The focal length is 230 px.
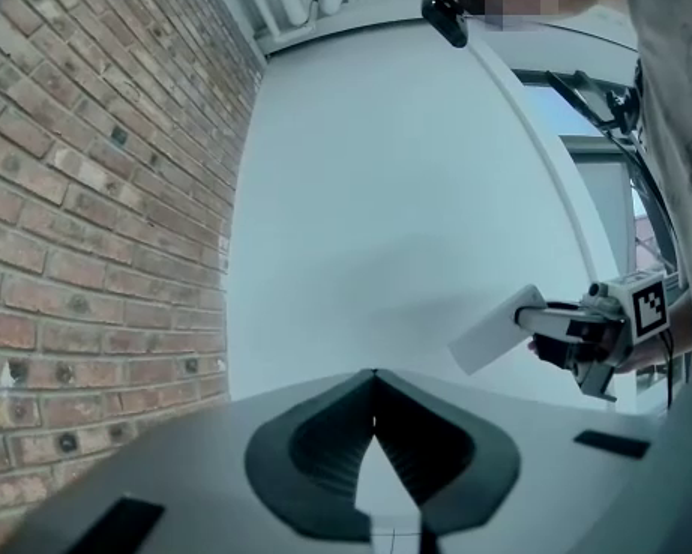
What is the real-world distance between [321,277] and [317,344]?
0.18 m

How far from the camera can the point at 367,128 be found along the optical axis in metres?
0.68

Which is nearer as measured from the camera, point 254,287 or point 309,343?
point 309,343

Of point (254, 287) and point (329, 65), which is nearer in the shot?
point (254, 287)

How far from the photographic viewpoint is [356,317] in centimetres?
56.4

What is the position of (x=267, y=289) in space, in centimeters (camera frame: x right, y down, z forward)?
(-22.4, 3.6, 64.5)

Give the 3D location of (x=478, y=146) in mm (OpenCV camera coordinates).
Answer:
(405, -405, 567)

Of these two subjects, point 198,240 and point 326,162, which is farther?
point 326,162

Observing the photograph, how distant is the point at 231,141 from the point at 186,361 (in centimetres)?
74.8

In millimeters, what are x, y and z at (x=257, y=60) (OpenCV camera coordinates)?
(-507, -1132, 882)

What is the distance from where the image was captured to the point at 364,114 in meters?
0.70

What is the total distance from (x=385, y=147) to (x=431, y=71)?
1.591ft

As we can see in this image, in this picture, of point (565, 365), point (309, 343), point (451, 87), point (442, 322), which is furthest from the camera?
point (451, 87)

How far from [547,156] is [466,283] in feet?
1.66

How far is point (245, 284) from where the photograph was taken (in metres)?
0.67

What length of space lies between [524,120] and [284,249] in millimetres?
917

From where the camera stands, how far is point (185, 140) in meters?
0.53

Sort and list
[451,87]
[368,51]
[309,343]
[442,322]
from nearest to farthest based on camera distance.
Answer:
[442,322] → [309,343] → [451,87] → [368,51]

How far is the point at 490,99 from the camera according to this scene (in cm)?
58.8

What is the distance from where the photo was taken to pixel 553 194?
48.0cm

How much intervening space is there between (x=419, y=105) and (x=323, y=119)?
358mm

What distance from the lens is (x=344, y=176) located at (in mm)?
657

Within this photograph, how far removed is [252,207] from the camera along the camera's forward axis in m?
0.72
